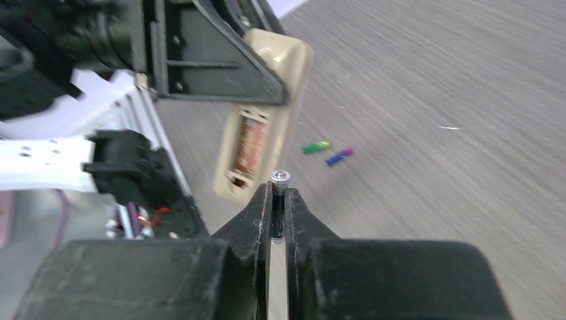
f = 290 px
How far off is the green battery seen at (315, 147) from whoever took this picture?
Answer: That's 44.7 cm.
please estimate depth for the purple battery seen at (338, 156)
Answer: Looks like 42.7 cm.
Using depth, how far is the surface at (373, 111) from the green battery seen at (315, 147)?
Answer: Close to 10.9 cm.
What's the z-distance of the surface at (128, 237) from the camera?
Answer: About 47.6 cm.
Could you estimate how far the surface at (484, 160) is from the camera?
Answer: 37.2 cm or so.
